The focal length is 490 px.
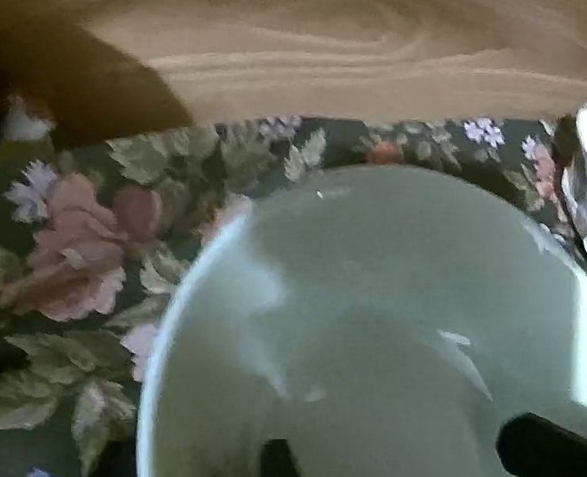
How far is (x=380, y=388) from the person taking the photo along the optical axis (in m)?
0.14

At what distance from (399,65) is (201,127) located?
0.375 ft

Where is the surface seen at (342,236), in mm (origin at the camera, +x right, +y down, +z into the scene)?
(13, -1, 129)

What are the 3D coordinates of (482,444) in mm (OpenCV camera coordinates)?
(66, 64, 142)

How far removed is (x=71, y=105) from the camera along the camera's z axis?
0.17 m

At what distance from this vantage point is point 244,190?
0.18m

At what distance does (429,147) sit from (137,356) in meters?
0.18

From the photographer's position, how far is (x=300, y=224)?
11.9 cm

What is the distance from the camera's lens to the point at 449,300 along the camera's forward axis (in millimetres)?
148

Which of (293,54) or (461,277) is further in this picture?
(293,54)

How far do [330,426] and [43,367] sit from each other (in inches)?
3.41

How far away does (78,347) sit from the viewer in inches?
5.15

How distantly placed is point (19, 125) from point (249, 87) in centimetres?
10.7

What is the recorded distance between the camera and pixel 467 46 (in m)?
0.22

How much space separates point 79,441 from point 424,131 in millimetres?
213

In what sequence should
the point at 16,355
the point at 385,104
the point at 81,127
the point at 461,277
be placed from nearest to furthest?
the point at 16,355 → the point at 461,277 → the point at 81,127 → the point at 385,104

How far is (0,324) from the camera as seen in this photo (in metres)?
0.13

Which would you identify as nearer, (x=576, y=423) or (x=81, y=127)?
(x=576, y=423)

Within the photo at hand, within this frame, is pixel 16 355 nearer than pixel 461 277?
Yes

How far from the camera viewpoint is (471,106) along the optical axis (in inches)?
9.91

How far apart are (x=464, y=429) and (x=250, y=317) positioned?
3.32 inches

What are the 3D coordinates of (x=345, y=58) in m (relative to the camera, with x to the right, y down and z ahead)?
(0.026, -0.081, 0.207)

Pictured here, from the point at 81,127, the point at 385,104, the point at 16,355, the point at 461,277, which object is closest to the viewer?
the point at 16,355
